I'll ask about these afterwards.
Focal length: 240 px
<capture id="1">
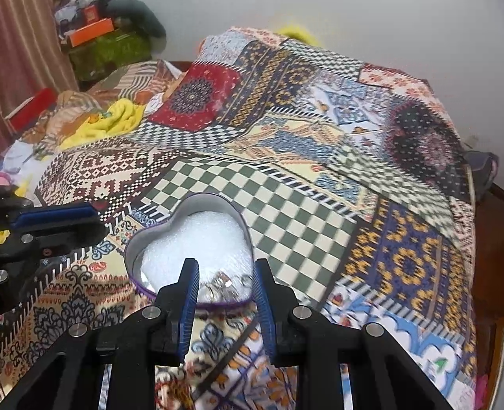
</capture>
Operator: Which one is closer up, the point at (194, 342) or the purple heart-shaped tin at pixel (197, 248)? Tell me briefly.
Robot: The point at (194, 342) is nearer the lens.
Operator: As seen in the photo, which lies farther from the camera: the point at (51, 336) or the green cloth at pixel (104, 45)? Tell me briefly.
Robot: The green cloth at pixel (104, 45), it's more distant.
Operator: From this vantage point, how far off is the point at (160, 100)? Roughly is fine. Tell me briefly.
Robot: About 608 mm.
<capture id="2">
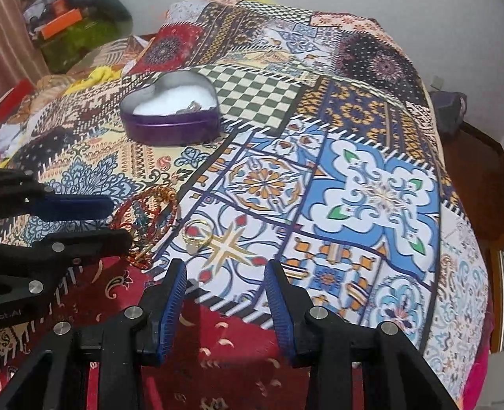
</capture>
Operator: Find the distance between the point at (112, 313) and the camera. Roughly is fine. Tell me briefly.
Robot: I'd say 115 mm.
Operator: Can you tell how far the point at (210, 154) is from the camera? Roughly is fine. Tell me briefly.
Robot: Close to 211 mm.
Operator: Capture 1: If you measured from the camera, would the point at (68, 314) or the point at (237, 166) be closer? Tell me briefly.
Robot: The point at (68, 314), it seems.
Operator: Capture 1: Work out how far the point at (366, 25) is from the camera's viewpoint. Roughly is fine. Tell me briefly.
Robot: 893 mm or so.
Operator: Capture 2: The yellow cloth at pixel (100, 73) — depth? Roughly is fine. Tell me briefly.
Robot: 528 mm or so.
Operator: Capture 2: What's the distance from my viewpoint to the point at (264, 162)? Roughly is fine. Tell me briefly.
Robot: Roughly 207 mm from the viewpoint.
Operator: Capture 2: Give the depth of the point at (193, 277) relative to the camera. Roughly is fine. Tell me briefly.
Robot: Its depth is about 135 mm.
